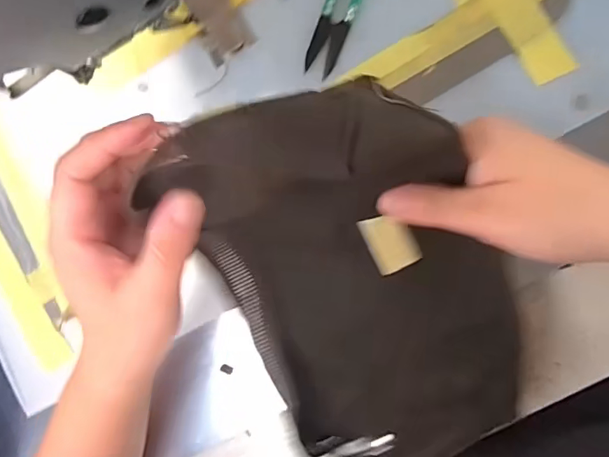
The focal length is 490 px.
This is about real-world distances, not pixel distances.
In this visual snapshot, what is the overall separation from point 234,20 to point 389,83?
11.3 cm

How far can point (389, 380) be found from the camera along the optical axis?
0.979 ft

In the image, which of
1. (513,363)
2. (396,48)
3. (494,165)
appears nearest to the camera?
(494,165)

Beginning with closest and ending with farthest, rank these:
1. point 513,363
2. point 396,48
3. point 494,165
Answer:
point 494,165, point 513,363, point 396,48

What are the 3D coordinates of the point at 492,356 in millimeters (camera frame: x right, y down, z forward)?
(101, 68, 271)

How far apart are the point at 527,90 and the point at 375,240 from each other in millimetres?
137

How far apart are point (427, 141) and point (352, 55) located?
0.476ft

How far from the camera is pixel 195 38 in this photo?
323 millimetres

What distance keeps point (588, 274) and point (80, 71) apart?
316 mm

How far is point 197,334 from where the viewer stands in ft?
1.240

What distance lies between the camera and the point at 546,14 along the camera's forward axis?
0.929ft

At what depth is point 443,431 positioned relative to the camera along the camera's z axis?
0.287 m

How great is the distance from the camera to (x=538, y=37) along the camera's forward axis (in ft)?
0.923

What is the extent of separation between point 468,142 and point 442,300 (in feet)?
0.309

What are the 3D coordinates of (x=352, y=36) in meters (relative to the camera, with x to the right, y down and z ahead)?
(0.031, -0.124, 0.305)

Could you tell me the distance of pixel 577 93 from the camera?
285 millimetres

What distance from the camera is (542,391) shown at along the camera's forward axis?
0.995 ft

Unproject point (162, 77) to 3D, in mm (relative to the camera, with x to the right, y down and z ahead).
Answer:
(-98, -105, 331)

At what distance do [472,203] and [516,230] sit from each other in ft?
0.071

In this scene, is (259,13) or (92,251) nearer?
(92,251)

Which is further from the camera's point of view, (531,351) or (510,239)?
(531,351)

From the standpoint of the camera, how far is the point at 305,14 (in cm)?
31.2

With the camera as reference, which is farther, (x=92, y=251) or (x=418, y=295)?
(x=418, y=295)
